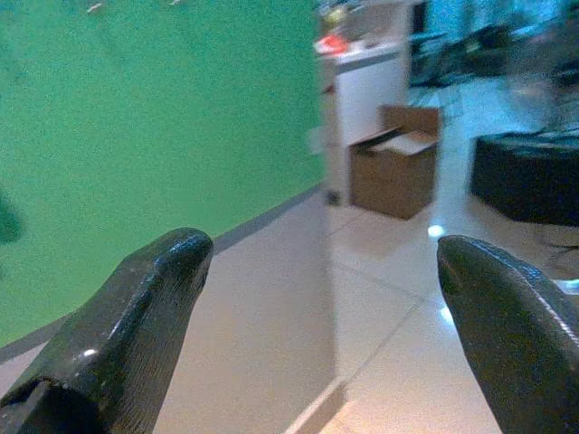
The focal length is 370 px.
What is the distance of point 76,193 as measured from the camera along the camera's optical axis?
1.210 feet

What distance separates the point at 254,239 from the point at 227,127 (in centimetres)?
18.2

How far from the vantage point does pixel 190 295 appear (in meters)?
0.089

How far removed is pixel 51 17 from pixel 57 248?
214mm

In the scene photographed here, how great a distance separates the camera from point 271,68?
507mm

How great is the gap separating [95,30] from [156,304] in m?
0.374

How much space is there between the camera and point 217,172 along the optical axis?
48.5cm

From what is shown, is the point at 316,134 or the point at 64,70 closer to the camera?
the point at 64,70

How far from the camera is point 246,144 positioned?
20.02 inches

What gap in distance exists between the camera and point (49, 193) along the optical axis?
1.155 feet

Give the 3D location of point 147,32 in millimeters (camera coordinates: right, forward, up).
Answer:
(-150, 379, 194)

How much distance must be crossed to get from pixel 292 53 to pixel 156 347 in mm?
528

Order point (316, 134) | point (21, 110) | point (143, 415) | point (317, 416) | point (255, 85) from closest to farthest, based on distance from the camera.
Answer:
point (143, 415), point (21, 110), point (255, 85), point (316, 134), point (317, 416)

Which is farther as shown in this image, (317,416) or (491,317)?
(317,416)

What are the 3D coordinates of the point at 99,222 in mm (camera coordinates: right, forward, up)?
(-206, 393, -4)

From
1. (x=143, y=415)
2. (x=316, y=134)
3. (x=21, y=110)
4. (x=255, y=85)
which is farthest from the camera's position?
(x=316, y=134)

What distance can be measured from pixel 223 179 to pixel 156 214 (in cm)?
10.2

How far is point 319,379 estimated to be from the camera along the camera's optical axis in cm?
83.3

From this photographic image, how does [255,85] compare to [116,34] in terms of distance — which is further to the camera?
[255,85]

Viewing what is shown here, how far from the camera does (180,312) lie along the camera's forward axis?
0.084 meters

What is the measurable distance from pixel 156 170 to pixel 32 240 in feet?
0.459

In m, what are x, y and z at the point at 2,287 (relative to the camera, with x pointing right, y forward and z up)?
(-0.273, 0.344, -0.064)

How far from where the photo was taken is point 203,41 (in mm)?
425
